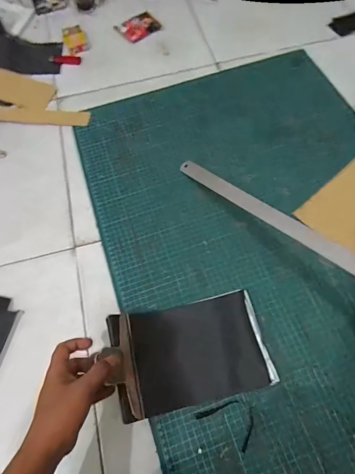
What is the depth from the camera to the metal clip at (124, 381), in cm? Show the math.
Opposite edges: (110, 315), (128, 423)
Physical span parallel to the image plane: about 15.1 cm
Span in pixels = sqrt((128 - 110)^2 + (423 - 315)^2) = 109 px
Focal length: about 310 px
Depth = focal length * physical span / span in pixels = 310 * 15.1 / 109 = 42.9 cm
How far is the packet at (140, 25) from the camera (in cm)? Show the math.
Opposite edges: (121, 36), (156, 19)
Physical span parallel to the image plane: about 10.3 cm
Span in pixels = sqrt((156 - 121)^2 + (36 - 19)^2) = 39 px
Depth = focal length * physical span / span in pixels = 310 * 10.3 / 39 = 81.9 cm
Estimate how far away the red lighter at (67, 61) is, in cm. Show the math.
Opposite edges: (50, 59), (81, 60)
Physical span parallel to the image plane: about 8.1 cm
Span in pixels = sqrt((81 - 50)^2 + (60 - 59)^2) = 31 px
Depth = focal length * physical span / span in pixels = 310 * 8.1 / 31 = 81.0 cm
